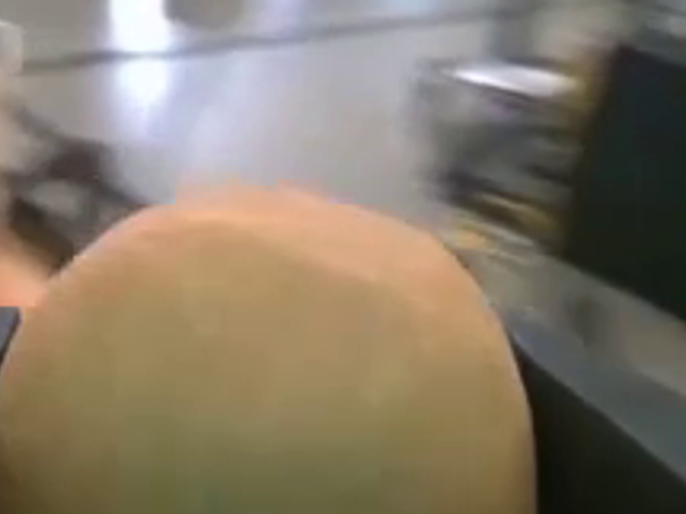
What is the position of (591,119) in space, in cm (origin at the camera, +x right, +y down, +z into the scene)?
(54.1, -31.2, 241.2)

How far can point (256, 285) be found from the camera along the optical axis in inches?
3.20

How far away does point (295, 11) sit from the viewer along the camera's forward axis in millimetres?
3947

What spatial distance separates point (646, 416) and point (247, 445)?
0.102ft

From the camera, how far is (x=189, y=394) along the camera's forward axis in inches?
3.01

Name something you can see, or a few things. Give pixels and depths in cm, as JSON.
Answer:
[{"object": "olive-green oval fruit", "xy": [256, 454], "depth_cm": 7.6}]

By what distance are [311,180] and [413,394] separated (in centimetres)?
263.6

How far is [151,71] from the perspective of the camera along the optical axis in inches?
123.66

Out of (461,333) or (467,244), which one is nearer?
(461,333)

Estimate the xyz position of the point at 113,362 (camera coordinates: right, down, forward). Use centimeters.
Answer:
(-1.8, 0.8, 7.8)

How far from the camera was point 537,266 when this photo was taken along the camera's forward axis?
2.506m

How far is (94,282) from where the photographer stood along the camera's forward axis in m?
0.084

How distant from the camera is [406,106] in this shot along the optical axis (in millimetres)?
3281

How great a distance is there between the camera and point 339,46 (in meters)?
3.668

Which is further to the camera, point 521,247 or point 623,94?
point 521,247

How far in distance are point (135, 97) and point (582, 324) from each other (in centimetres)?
142.3

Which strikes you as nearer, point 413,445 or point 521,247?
point 413,445
